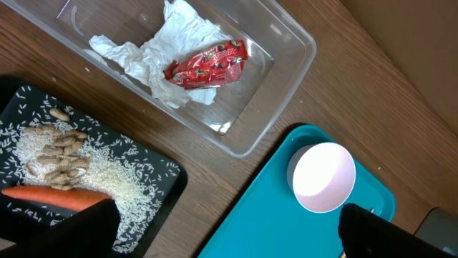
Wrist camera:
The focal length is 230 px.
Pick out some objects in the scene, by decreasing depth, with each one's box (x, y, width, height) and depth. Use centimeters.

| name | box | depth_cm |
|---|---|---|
| blue tray | [199, 125, 196, 133] | 42.2 |
| pink cup | [287, 143, 69, 70] | 42.1 |
| black tray | [0, 75, 187, 183] | 37.1 |
| clear plastic container | [2, 0, 314, 157] | 36.2 |
| white crumpled tissue | [89, 0, 143, 108] | 32.7 |
| peanut | [71, 158, 18, 11] | 32.7 |
| peanut | [66, 130, 22, 10] | 32.6 |
| orange carrot | [1, 186, 110, 25] | 32.1 |
| peanut | [59, 159, 12, 12] | 32.0 |
| peanut | [51, 183, 23, 8] | 32.0 |
| peanut | [53, 137, 23, 10] | 31.8 |
| peanut | [64, 141, 19, 15] | 31.8 |
| peanut | [44, 169, 17, 12] | 31.7 |
| peanut | [43, 145, 21, 11] | 31.5 |
| peanut | [42, 125, 21, 11] | 31.5 |
| peanut | [36, 156, 25, 9] | 31.4 |
| peanut | [49, 108, 21, 13] | 31.4 |
| red snack wrapper | [164, 40, 84, 50] | 31.3 |
| peanut | [23, 127, 21, 8] | 31.2 |

